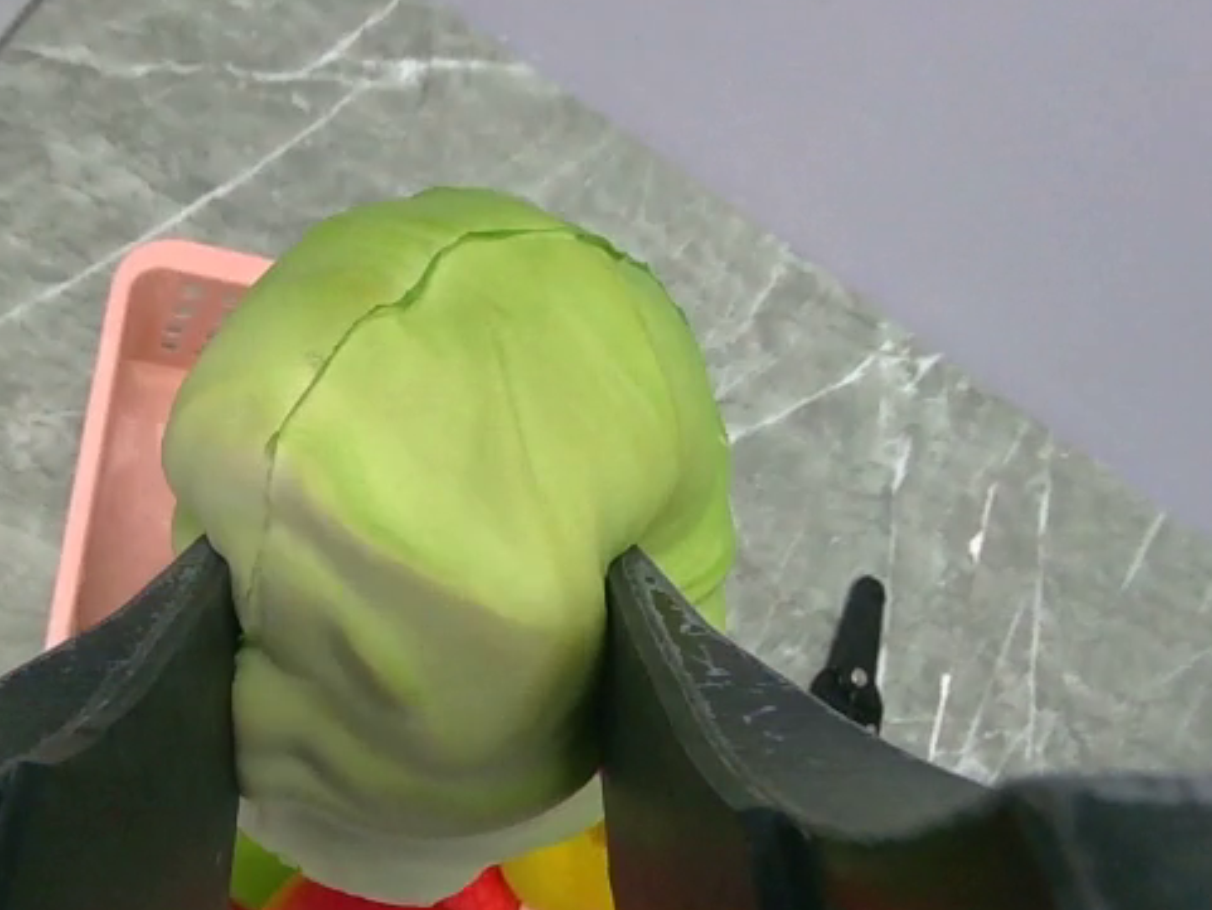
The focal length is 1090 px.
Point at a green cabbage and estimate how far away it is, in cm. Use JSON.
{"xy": [442, 434], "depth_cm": 11.9}
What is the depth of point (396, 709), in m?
0.119
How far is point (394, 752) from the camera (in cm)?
12.2
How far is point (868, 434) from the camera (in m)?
0.545
